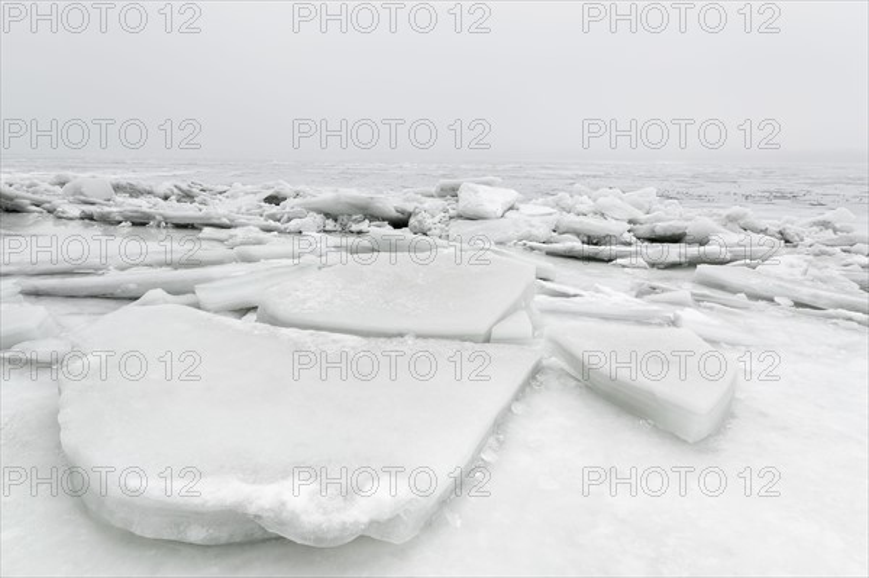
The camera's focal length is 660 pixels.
Measured point to point, the broken ice chunk at pixel <280, 428> and point <619, 472> are 107 cm apart.
Point <619, 472> sits 209 cm from the camera.
Measured in 3D, the distance from point <264, 491> to point <148, 496> is 29 cm.
